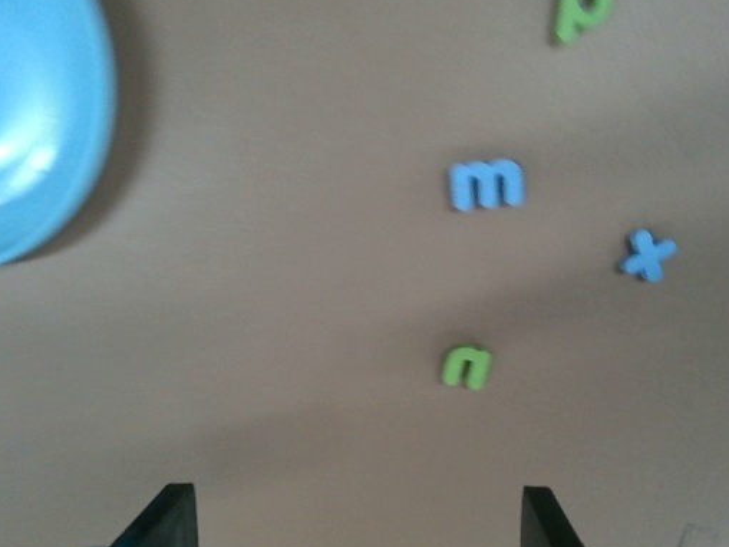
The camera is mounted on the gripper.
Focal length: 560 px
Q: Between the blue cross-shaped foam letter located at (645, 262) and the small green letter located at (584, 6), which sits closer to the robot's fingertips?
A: the blue cross-shaped foam letter
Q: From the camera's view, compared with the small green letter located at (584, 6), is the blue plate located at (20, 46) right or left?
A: left
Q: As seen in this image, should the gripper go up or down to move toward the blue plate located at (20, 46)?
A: up
